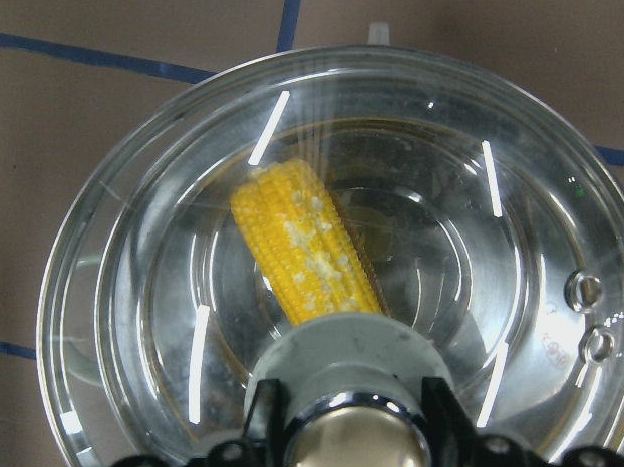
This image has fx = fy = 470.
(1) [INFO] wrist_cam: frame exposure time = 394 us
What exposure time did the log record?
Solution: The log recorded an exposure time of 394 us.
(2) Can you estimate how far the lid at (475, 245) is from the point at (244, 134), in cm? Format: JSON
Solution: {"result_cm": 13.9}
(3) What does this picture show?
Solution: It shows a gripper at the knob of a clear lid over a metal pot with a piece of corn inside.
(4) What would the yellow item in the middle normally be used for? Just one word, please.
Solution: Eating
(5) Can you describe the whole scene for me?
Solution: A piece of yellow corn on the cob sits in a shiny, round metal pot seen from above through a clear lid. A round knob and parts of a dark gripper are at the bottom edge. The surface underneath is brownish with blue lines running across it.
